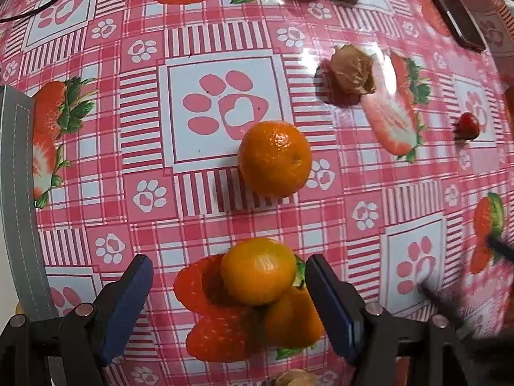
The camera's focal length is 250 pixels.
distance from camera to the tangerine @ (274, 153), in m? About 0.110 metres.
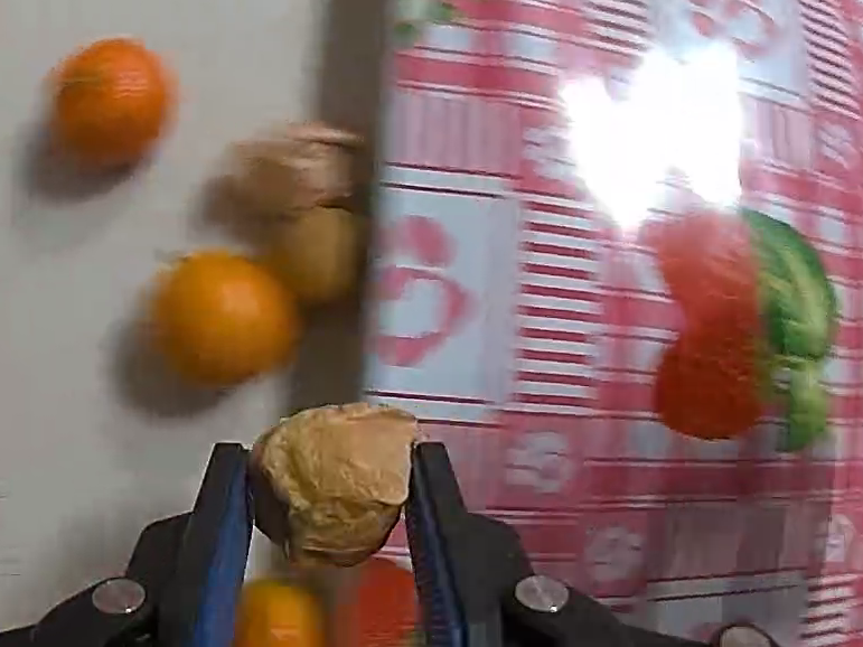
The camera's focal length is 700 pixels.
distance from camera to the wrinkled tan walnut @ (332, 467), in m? About 0.108 metres.
